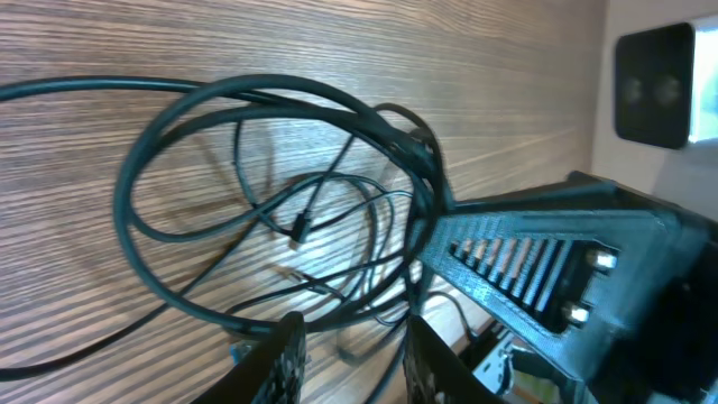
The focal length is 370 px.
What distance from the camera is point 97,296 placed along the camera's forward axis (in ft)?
0.529

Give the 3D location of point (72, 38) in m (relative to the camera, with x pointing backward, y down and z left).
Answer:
(-0.143, -0.065, 0.114)

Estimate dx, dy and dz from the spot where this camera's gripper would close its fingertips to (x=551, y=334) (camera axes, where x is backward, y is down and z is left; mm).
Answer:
(-31, 12, -68)

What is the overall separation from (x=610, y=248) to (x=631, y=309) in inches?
0.83

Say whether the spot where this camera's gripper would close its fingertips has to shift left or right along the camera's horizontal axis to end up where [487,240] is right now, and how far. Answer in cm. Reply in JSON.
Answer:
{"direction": "right", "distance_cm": 4.6}

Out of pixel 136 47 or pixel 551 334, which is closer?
pixel 551 334

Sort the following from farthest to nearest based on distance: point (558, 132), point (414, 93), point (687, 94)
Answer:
1. point (558, 132)
2. point (414, 93)
3. point (687, 94)

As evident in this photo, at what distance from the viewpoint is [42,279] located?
147 millimetres

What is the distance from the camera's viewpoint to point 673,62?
0.117 m

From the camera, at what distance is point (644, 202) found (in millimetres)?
117

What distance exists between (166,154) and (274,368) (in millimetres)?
143

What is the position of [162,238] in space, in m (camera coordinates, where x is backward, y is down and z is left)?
(-0.174, 0.017, 0.095)

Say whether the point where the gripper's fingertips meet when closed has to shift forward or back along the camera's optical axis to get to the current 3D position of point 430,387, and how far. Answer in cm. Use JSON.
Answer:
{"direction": "back", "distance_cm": 2.9}

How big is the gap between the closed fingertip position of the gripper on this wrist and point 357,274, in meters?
0.185

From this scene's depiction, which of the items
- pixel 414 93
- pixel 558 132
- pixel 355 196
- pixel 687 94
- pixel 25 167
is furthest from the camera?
pixel 558 132

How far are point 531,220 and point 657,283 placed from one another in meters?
0.043

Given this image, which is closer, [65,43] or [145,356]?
[65,43]

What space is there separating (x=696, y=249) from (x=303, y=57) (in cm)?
20.3

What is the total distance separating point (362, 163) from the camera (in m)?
0.267

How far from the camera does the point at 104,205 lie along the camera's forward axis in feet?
0.520

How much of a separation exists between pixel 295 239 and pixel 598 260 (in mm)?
164

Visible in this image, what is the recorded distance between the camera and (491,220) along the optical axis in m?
0.125

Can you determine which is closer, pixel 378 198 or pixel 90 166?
pixel 90 166

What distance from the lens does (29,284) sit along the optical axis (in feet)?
0.475

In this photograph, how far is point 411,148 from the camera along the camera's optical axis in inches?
4.99

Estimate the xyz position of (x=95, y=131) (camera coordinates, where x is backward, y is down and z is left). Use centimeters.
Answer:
(-15.2, -3.0, 11.2)

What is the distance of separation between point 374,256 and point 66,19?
22.6 cm
